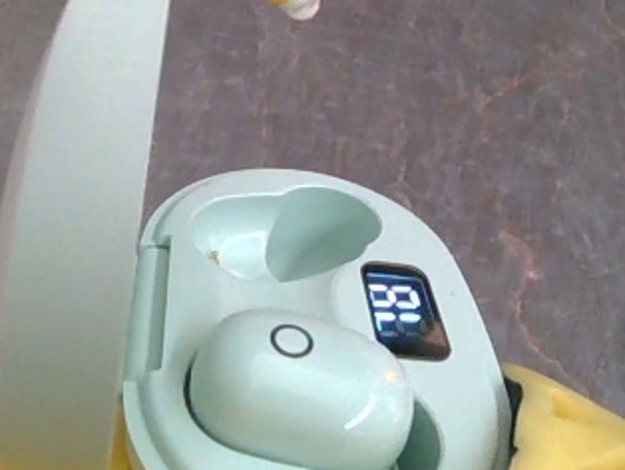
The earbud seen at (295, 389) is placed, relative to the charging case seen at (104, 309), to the right in this shot.
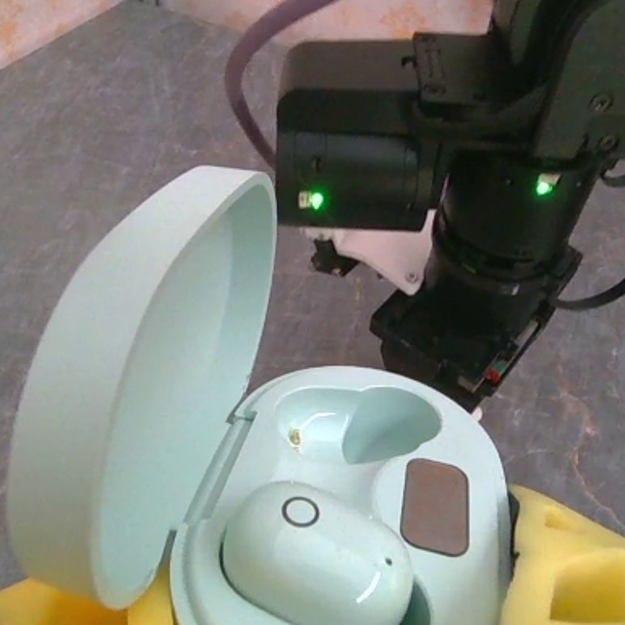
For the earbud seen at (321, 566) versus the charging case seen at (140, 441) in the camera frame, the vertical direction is down.
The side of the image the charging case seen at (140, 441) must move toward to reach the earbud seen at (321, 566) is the right.
